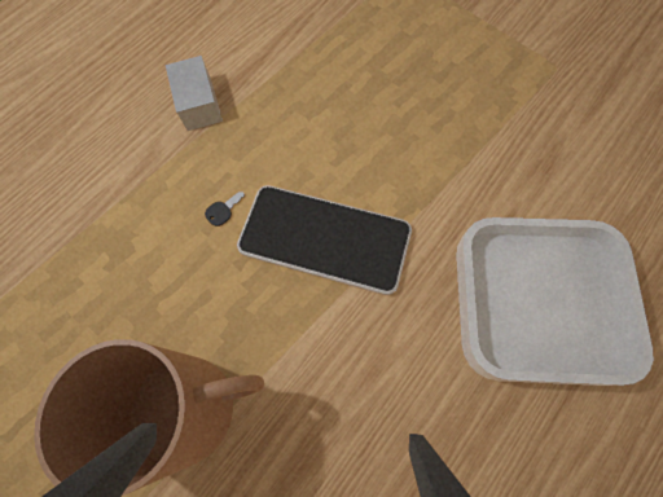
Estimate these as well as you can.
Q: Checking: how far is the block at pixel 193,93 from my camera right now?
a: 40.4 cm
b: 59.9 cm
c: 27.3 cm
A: a
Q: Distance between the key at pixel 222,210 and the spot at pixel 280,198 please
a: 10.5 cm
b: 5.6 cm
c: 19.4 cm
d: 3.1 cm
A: b
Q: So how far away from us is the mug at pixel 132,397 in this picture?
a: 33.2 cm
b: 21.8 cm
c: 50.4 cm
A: a
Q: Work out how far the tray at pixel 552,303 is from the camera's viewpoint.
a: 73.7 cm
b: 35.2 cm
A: b
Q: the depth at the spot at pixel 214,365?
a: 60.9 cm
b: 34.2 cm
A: b
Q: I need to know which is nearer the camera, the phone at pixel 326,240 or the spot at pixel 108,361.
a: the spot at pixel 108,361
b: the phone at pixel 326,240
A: a
